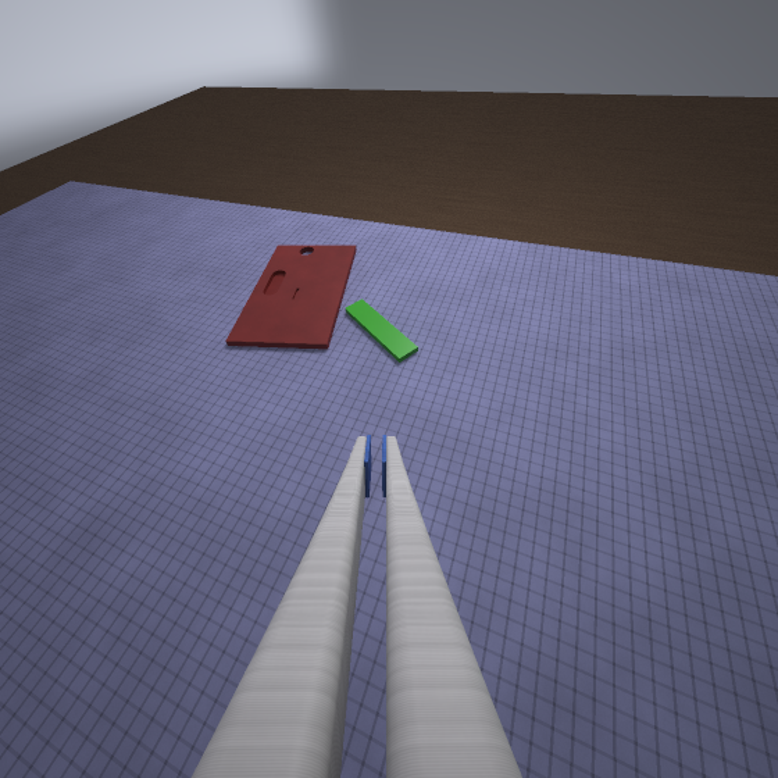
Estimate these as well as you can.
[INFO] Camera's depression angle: 54°
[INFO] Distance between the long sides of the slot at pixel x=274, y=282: 2.1 centimetres
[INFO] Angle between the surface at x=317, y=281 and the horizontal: 0°
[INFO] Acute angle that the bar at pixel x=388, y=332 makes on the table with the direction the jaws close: 53°
